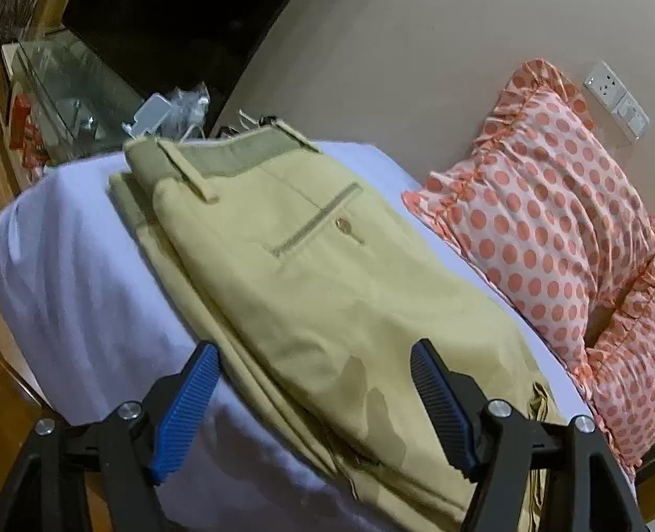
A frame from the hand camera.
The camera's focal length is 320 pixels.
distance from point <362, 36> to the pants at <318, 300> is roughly 0.681 m
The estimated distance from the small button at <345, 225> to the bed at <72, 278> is 0.168 m.
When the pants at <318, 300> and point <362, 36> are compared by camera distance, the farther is point <362, 36>.
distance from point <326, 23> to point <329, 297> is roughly 0.724 m
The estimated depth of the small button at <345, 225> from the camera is 0.212 m.
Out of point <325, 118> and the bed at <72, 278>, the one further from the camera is point <325, 118>.
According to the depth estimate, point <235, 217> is 0.158 m from the camera.
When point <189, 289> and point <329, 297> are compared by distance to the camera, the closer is point <189, 289>.
